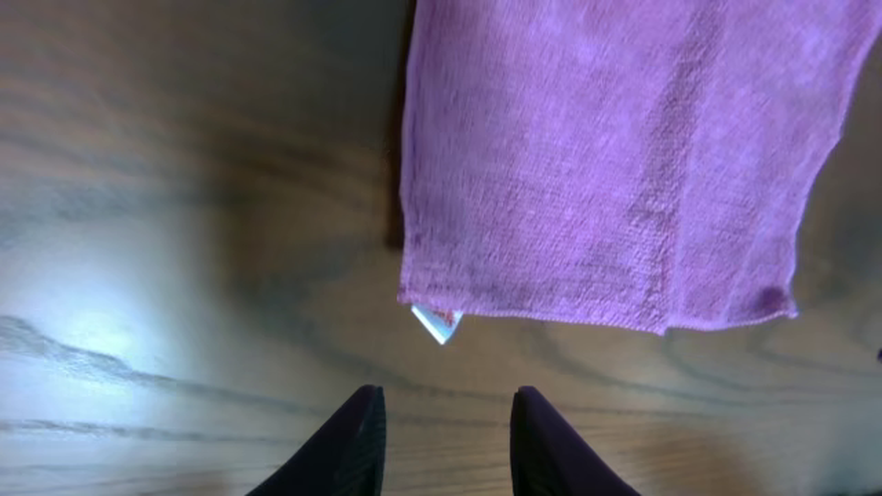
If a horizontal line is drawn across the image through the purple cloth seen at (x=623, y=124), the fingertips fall below it.
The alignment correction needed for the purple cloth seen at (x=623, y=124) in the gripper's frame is 82 mm to the right and 33 mm up.
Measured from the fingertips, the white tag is 85 mm away.
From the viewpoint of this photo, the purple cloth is 204 mm away.
